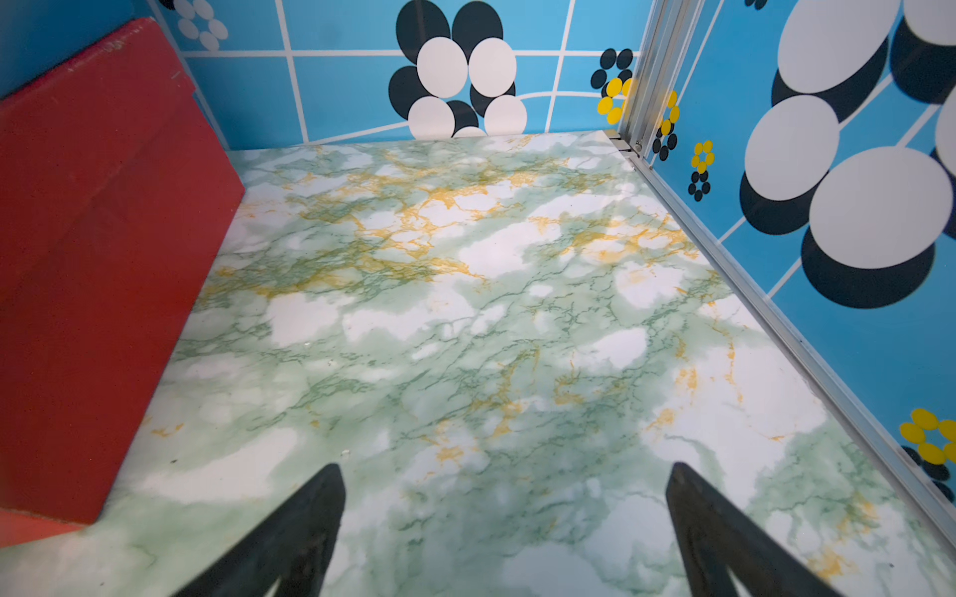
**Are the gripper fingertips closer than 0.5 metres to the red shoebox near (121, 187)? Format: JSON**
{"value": true}

